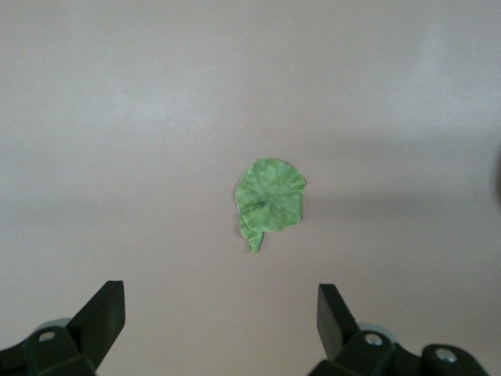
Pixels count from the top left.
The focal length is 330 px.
How far is it from the fingertips to the lettuce, in centimetres?
approx. 34.2 cm
